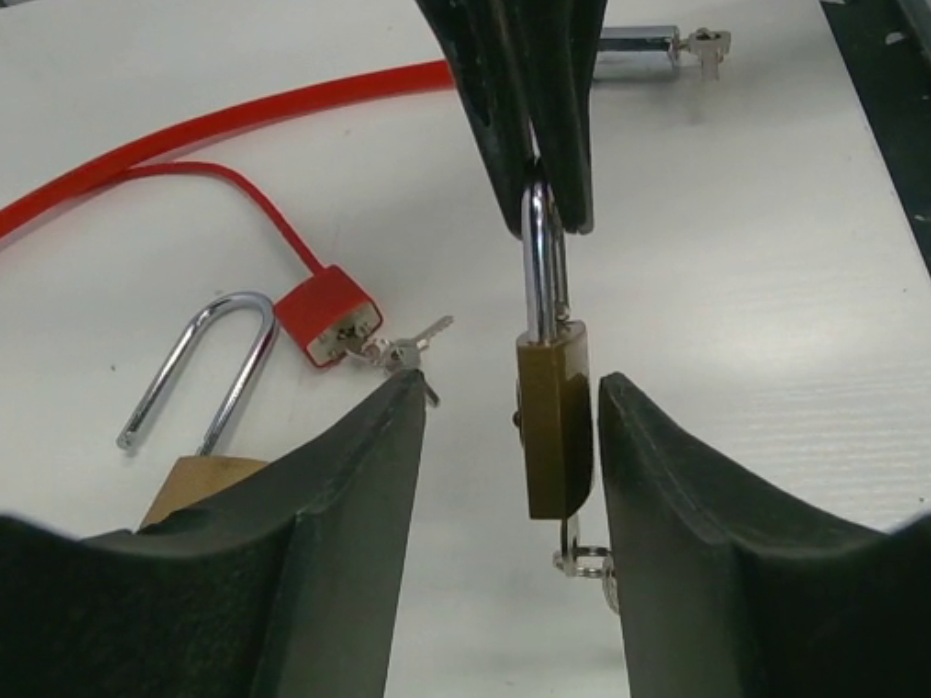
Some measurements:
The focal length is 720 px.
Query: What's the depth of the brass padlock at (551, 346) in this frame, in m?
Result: 0.123 meters
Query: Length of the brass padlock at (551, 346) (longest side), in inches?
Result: 2.4 inches
